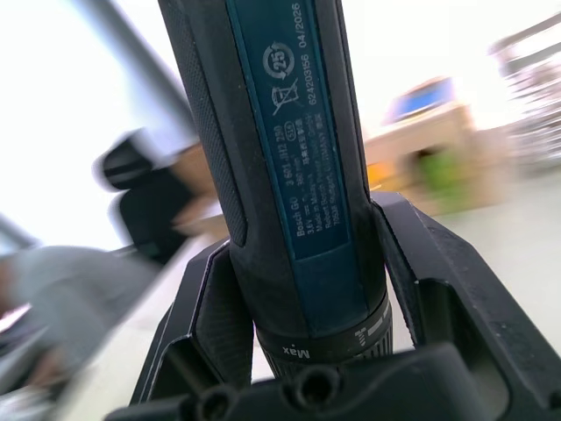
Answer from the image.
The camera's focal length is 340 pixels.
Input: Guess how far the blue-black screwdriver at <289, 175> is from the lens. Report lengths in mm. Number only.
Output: 63
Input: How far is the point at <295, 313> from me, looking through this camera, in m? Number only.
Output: 0.075
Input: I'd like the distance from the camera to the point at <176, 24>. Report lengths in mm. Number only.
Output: 62
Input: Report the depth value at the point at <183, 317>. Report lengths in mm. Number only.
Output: 64
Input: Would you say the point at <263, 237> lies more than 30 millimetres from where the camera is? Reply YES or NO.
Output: YES
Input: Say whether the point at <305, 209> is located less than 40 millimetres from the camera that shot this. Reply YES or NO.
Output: NO
